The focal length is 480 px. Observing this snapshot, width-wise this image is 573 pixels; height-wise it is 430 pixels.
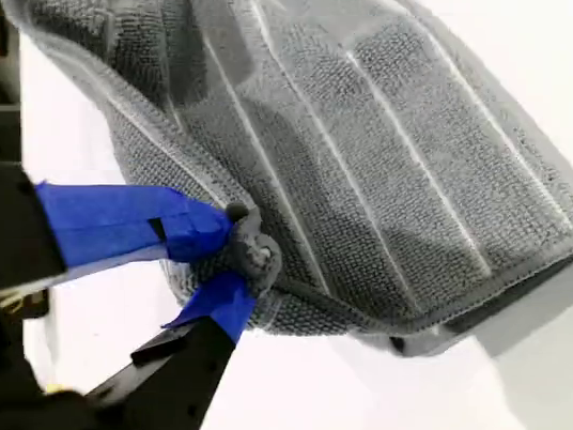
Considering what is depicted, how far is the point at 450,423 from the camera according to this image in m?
0.192

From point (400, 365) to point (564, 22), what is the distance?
0.142 meters

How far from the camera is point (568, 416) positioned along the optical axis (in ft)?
0.523

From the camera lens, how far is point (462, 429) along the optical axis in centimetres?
18.9

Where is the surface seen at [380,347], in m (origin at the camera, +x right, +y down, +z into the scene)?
(0.041, 0.058, 0.213)

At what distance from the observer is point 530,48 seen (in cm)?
15.5

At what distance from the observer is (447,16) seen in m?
0.175

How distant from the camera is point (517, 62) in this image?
0.520 ft

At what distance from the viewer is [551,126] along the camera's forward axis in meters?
0.154

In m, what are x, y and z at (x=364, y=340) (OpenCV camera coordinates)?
(0.035, 0.057, 0.220)

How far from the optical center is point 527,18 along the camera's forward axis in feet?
0.506

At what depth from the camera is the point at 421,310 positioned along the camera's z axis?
0.489ft

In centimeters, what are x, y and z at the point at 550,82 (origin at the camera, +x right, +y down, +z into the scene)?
(8.4, -4.2, 15.2)
